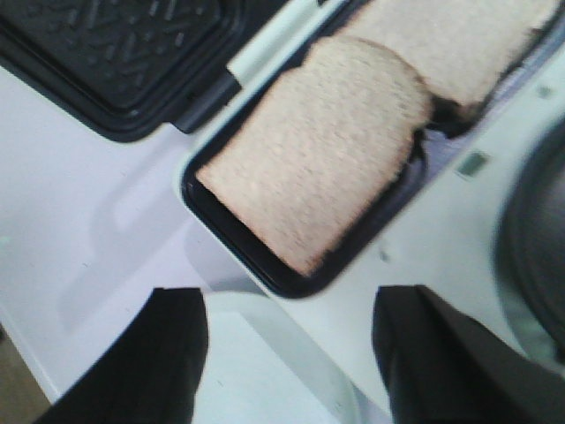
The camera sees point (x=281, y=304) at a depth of 25 cm.
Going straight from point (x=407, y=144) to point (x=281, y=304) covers 12 cm.
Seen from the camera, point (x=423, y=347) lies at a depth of 8 cm.
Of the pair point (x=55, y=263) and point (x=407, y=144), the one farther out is point (x=55, y=263).
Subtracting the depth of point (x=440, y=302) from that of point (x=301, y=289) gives 15 cm.
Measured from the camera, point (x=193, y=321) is 10 cm away.
